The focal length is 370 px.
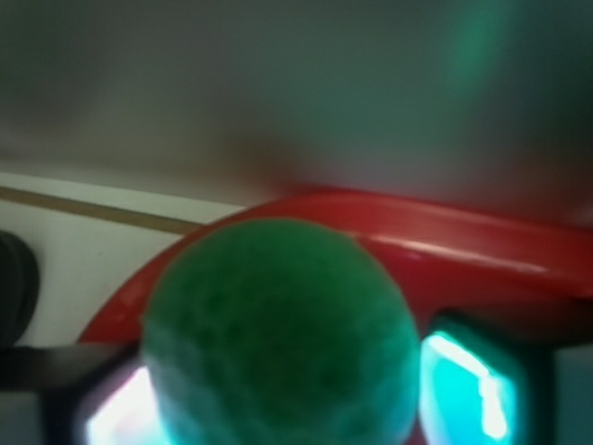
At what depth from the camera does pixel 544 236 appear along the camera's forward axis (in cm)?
7.9

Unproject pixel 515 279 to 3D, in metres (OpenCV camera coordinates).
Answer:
(0.048, 0.012, 0.078)

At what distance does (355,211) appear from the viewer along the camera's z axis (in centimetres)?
8.5

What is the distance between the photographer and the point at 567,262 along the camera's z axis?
3.01 inches

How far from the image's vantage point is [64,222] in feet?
0.348

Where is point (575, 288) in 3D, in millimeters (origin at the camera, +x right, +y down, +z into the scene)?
(60, 14, 75)

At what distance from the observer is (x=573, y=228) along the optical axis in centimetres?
7.9

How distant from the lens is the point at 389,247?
82 mm

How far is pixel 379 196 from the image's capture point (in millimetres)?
86

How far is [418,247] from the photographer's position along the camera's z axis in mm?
81

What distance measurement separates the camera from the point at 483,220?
0.081 metres
